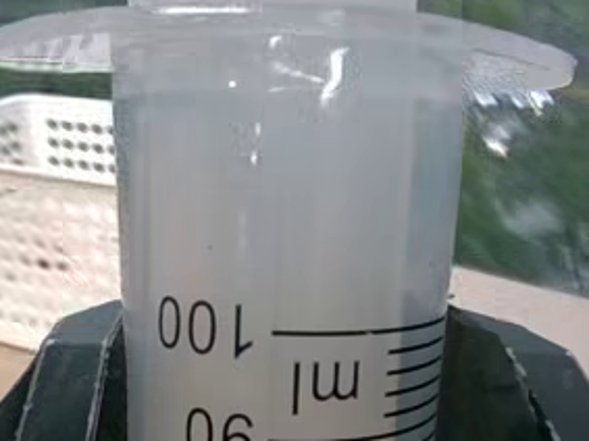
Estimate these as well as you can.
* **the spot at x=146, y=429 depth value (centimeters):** 7.9
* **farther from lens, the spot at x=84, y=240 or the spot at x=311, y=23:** spot at x=84, y=240
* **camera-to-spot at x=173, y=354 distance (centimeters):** 7.7
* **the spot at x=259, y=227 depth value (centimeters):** 7.3
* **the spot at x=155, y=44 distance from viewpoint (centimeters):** 7.6
